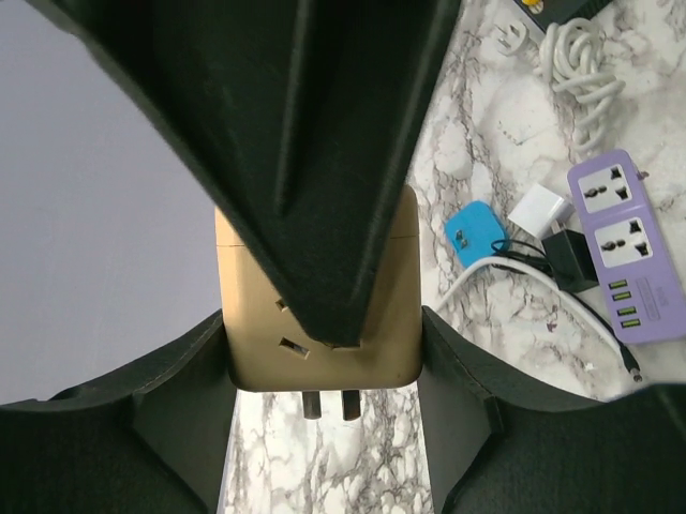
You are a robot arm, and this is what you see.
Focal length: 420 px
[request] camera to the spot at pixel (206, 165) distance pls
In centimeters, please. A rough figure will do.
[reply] 8 centimeters
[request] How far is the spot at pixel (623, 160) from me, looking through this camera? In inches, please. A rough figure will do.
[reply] 14 inches
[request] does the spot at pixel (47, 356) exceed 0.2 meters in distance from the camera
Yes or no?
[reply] yes
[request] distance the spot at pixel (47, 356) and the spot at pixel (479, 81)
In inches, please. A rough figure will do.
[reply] 25 inches
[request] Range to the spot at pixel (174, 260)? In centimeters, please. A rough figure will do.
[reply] 65 centimeters
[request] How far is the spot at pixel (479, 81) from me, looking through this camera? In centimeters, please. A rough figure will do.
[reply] 50 centimeters
